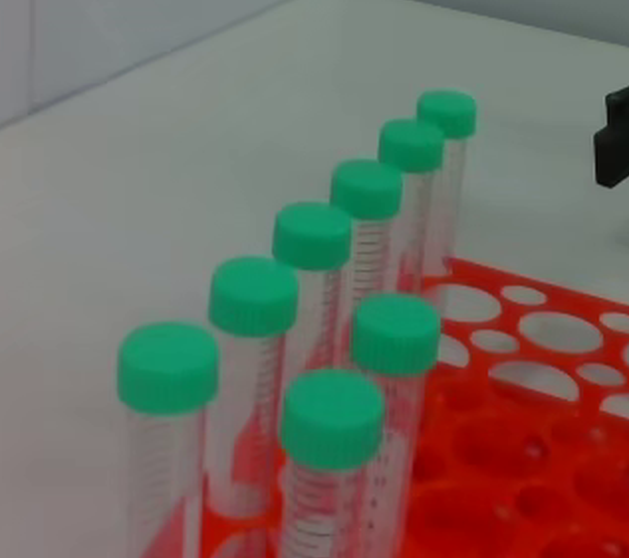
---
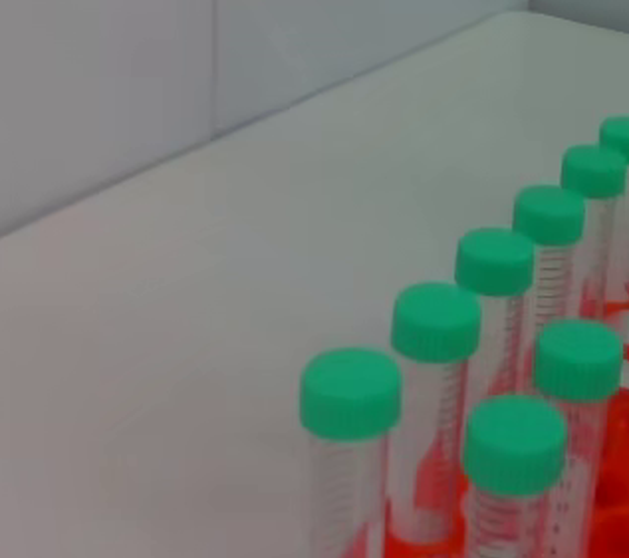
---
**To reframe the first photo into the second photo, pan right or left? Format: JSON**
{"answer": "left"}

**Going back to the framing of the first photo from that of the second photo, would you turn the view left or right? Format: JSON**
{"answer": "right"}

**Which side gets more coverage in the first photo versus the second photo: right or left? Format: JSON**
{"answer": "right"}

